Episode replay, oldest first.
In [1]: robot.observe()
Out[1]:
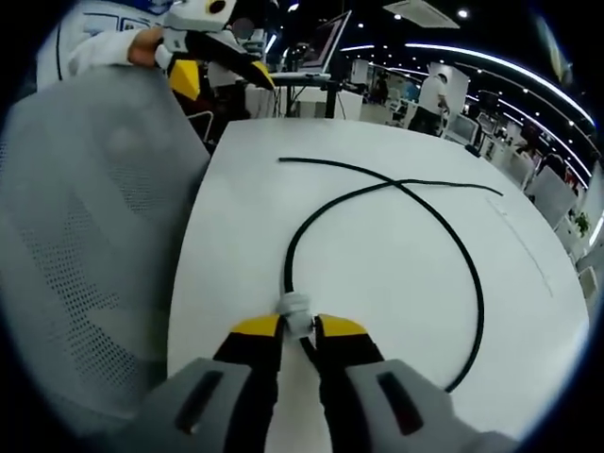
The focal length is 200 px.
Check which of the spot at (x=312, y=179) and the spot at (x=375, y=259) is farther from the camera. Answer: the spot at (x=312, y=179)
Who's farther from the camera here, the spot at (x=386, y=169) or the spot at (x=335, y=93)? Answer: the spot at (x=335, y=93)
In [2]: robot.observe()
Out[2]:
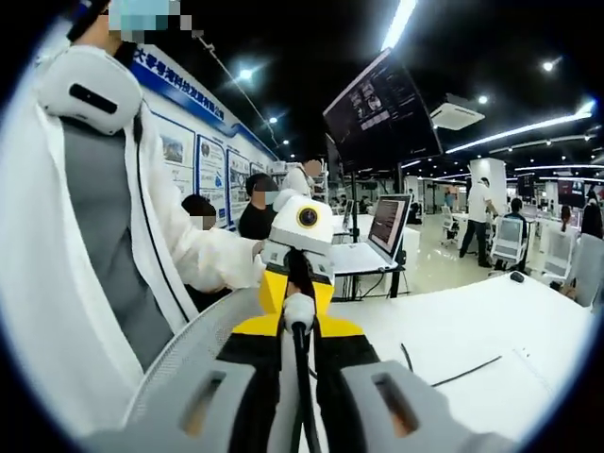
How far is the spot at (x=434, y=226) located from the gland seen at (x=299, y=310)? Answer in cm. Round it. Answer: 640 cm
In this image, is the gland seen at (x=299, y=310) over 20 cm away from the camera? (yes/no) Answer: no
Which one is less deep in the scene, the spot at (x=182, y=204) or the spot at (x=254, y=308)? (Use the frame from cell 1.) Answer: the spot at (x=254, y=308)
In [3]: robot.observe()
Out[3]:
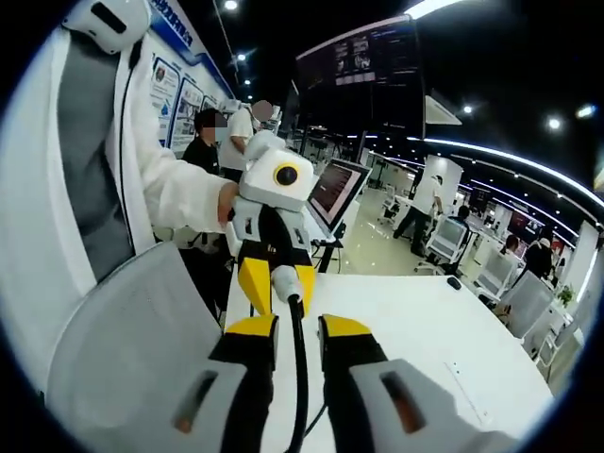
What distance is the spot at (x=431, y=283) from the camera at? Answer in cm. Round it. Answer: 79 cm
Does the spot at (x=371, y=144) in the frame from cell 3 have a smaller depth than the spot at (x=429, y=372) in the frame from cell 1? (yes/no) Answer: no
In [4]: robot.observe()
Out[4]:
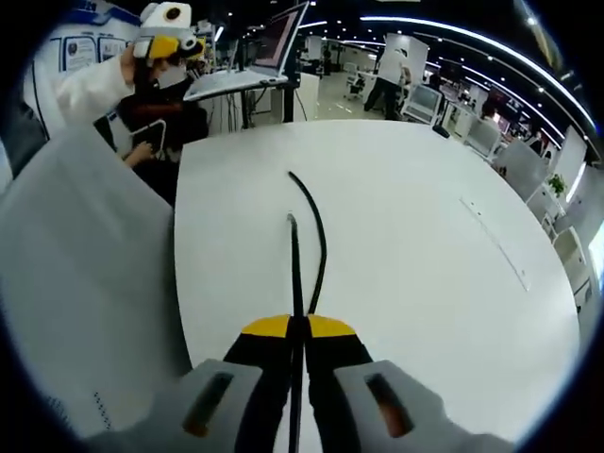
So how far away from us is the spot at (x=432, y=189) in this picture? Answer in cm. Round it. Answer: 37 cm
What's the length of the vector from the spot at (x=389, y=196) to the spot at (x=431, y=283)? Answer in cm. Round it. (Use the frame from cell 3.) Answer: 411 cm
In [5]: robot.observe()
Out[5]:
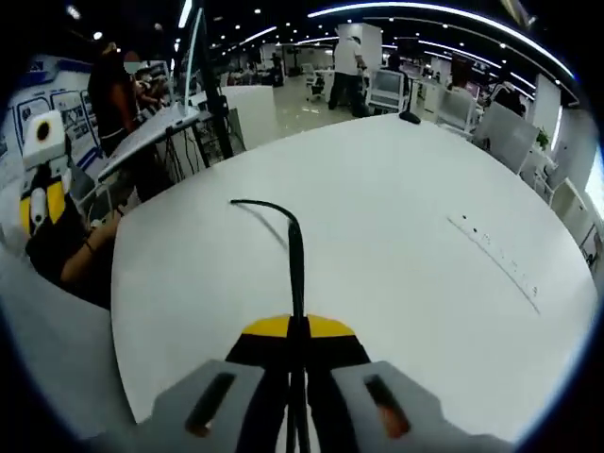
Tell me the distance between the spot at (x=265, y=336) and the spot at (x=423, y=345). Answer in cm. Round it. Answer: 19 cm
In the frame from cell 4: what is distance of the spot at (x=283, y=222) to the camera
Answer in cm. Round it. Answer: 28 cm
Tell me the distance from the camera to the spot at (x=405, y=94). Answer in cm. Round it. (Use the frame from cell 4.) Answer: 252 cm
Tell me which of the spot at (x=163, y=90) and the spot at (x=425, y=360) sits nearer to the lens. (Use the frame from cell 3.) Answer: the spot at (x=425, y=360)
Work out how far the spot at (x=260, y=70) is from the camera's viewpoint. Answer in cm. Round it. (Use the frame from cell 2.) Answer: 214 cm
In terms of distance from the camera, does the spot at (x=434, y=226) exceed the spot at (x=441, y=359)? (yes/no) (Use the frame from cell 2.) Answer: yes
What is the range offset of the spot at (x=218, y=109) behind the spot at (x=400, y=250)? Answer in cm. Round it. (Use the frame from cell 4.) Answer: 117 cm
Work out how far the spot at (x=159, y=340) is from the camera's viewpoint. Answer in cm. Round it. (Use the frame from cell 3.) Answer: 19 cm
